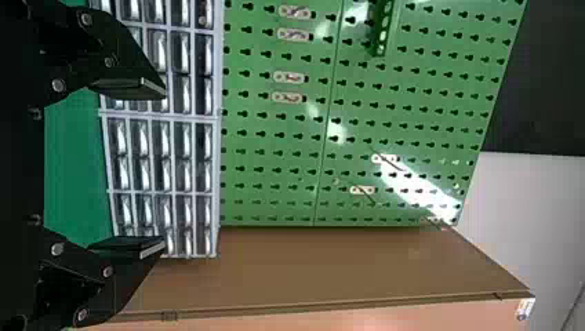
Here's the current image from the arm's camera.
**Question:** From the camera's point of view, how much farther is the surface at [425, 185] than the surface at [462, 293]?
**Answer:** Around 20.8 cm.

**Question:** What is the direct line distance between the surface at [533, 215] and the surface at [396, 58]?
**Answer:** Around 99.6 cm.

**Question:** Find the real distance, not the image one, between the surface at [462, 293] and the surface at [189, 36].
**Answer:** Around 88.5 cm.

